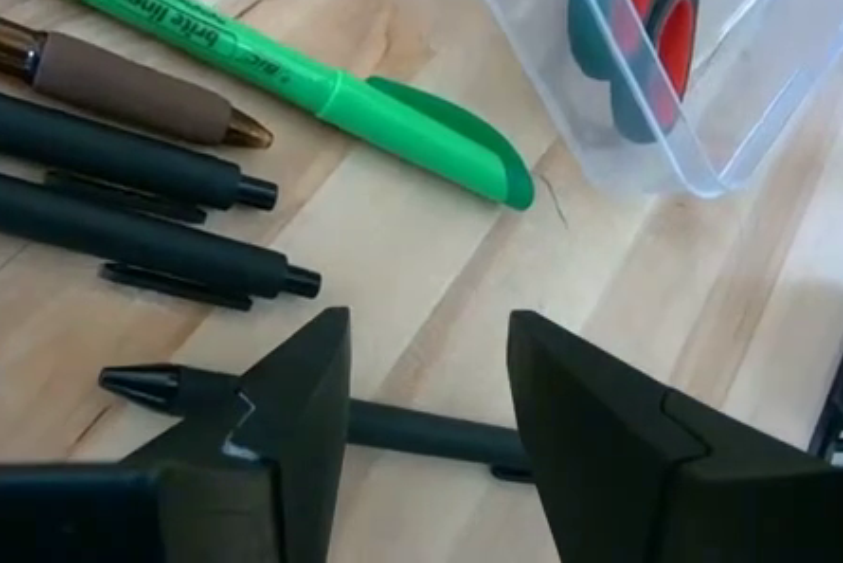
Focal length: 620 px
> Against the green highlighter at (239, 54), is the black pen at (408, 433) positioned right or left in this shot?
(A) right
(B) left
(A) right
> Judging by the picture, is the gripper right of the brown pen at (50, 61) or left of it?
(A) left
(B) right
(B) right
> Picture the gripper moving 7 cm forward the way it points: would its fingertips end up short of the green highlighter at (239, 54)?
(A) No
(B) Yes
(A) No
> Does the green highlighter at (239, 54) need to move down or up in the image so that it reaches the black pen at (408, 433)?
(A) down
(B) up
(A) down
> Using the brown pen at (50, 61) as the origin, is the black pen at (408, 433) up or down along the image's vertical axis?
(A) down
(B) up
(A) down
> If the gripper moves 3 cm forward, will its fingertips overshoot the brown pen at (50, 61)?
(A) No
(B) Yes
(B) Yes
